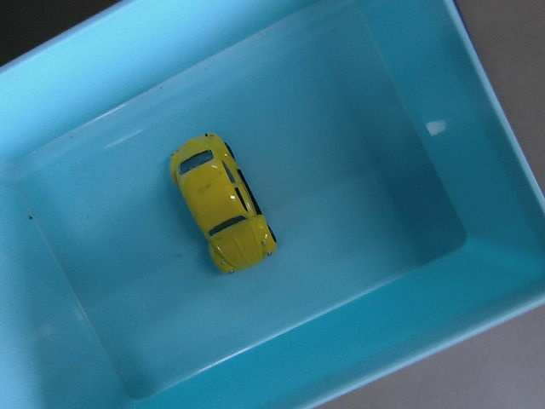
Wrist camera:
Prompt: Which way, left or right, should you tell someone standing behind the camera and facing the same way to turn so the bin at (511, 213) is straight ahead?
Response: right

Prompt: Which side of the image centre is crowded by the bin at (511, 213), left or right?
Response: right

